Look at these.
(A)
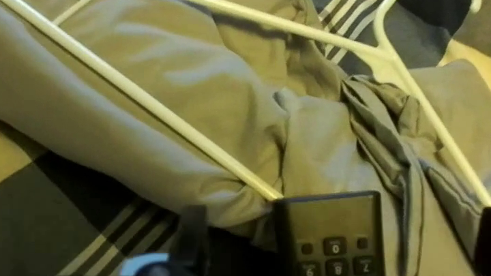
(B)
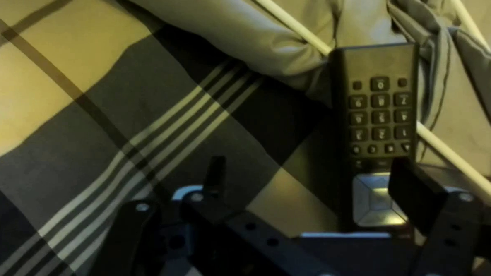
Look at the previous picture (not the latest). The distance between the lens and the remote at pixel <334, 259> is 9.1 inches.
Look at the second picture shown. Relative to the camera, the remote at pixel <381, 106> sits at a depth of 7.1 inches.
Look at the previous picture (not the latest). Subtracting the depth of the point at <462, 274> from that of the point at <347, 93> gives 2.1 inches.
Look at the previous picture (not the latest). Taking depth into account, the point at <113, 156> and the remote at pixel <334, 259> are 4.8 inches apart.
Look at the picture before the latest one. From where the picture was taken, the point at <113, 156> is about 10.1 inches away.
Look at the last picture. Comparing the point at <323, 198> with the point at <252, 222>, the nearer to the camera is the point at <252, 222>.
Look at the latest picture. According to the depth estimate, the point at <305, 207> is 9.1 inches from the camera.
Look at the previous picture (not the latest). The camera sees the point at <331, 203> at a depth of 9.3 inches.
